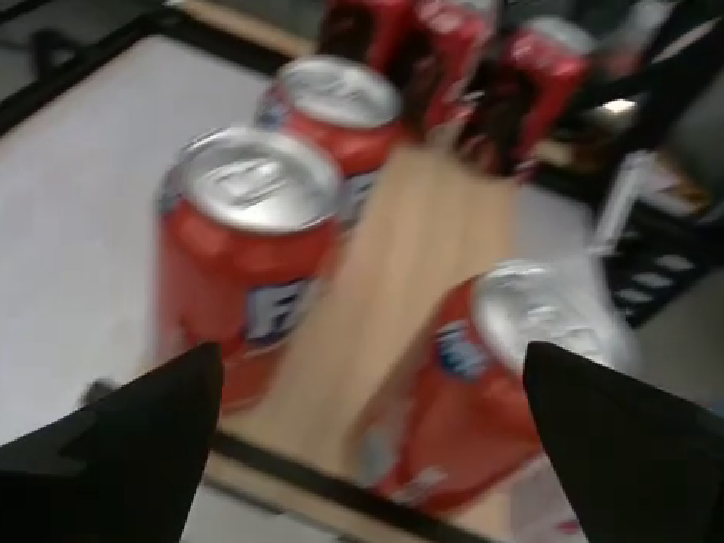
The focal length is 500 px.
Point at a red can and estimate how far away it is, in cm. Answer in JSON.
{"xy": [453, 28], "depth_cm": 36.2}
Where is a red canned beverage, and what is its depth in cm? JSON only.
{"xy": [450, 432], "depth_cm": 16.9}
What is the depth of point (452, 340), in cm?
16.2
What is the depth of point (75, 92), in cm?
59.6
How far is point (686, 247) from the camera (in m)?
0.78
